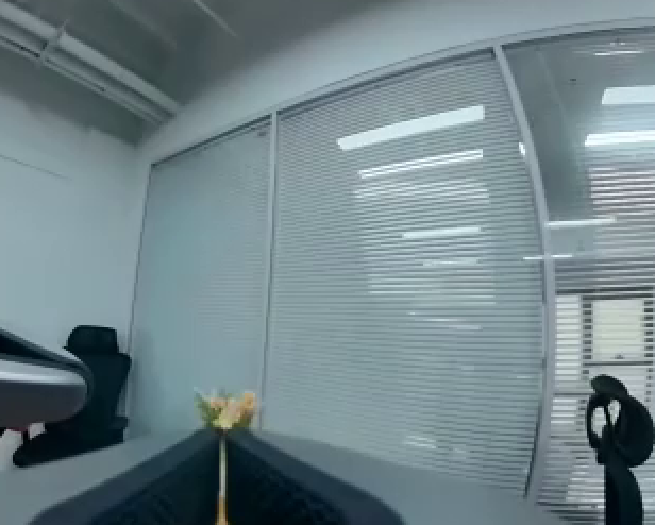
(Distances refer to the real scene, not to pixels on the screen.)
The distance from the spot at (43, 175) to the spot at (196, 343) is 1.5 metres.
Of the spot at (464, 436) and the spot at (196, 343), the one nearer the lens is the spot at (464, 436).
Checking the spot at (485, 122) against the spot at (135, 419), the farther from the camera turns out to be the spot at (135, 419).
